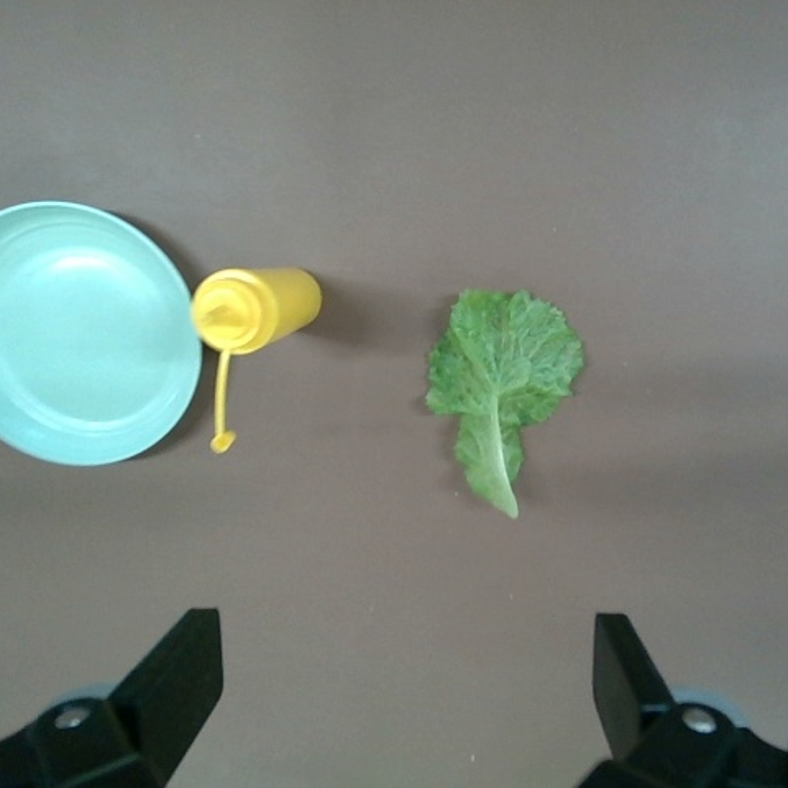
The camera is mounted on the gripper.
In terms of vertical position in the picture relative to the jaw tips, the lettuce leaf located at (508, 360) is further up.
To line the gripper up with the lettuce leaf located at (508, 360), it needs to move 5.4 cm right.
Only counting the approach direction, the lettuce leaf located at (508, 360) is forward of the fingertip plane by 32.5 cm.
